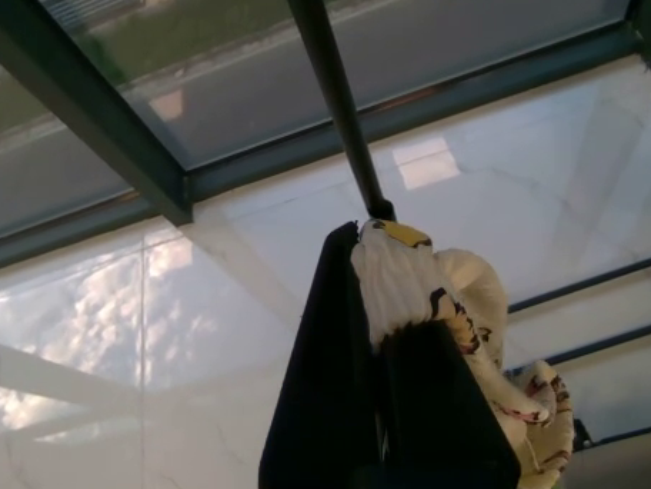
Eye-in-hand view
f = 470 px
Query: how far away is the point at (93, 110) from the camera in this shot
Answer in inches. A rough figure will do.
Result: 42 in
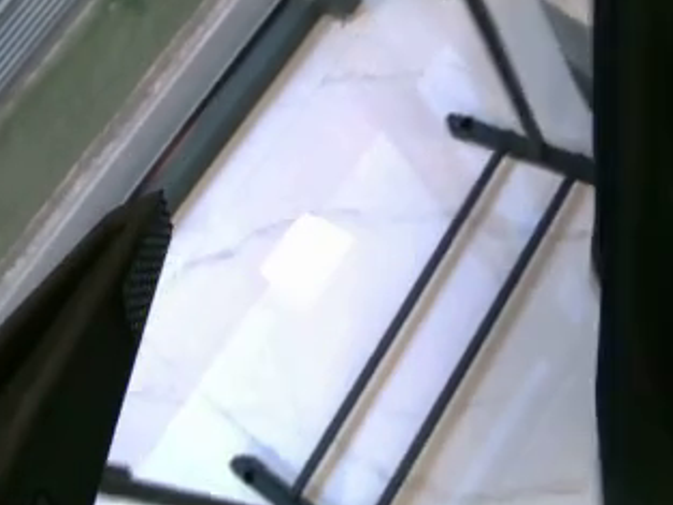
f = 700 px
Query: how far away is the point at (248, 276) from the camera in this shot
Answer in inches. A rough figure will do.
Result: 54 in
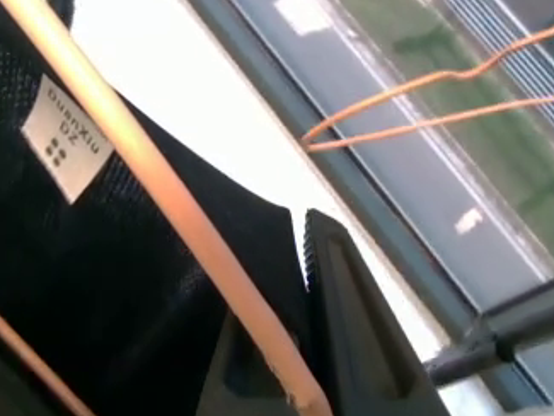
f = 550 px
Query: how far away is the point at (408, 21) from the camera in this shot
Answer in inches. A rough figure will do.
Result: 52 in
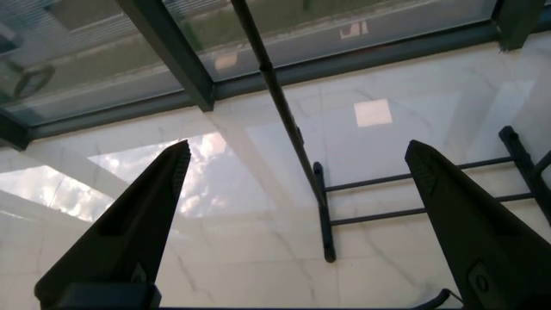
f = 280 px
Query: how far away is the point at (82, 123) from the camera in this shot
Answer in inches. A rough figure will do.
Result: 67 in
